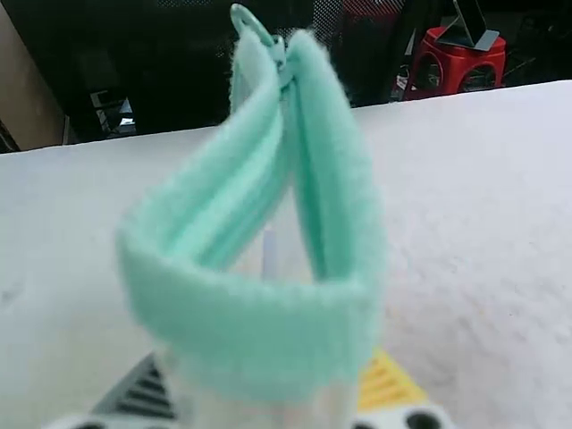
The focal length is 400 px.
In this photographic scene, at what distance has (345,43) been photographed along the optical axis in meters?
0.608

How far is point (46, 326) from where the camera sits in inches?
11.11

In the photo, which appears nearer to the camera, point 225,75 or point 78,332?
point 78,332

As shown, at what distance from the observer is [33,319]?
286 mm

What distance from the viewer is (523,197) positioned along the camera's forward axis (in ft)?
1.257

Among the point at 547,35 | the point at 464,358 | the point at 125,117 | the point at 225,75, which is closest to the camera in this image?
the point at 464,358

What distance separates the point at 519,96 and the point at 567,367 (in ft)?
1.317

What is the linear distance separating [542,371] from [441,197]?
0.173 m

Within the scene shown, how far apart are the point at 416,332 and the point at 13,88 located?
1108 millimetres

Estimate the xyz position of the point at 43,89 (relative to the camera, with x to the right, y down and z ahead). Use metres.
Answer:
(-0.710, -0.367, 1.180)

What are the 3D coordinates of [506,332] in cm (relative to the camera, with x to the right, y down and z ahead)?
(15.0, 8.0, 27.8)

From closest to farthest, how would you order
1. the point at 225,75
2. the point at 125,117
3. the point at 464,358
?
1. the point at 464,358
2. the point at 225,75
3. the point at 125,117

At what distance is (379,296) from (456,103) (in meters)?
0.342

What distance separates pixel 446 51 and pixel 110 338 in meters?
1.560

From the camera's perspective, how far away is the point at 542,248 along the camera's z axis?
0.336 metres

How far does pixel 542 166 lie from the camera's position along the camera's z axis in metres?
0.419

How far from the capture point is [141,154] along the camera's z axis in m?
0.439

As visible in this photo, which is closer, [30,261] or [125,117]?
[30,261]

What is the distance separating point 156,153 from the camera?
0.441 metres

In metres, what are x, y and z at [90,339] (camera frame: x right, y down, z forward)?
(-0.133, 0.084, 0.275)

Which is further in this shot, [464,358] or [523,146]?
[523,146]

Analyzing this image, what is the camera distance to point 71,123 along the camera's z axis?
1336mm

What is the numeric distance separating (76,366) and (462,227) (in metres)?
0.316
